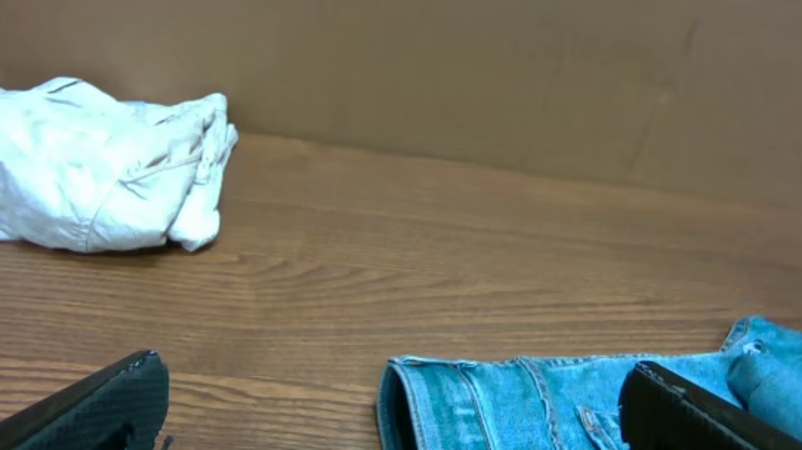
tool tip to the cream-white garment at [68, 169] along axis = 26.6 centimetres
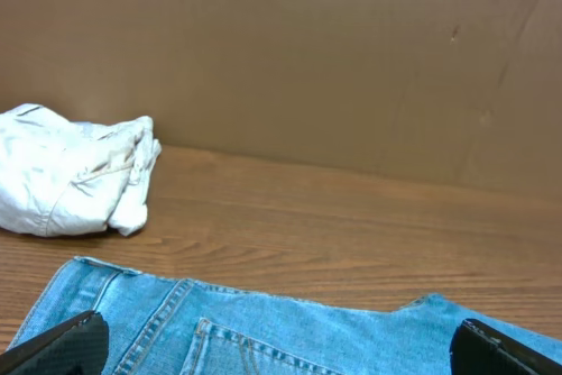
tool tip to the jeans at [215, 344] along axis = 12.7 centimetres
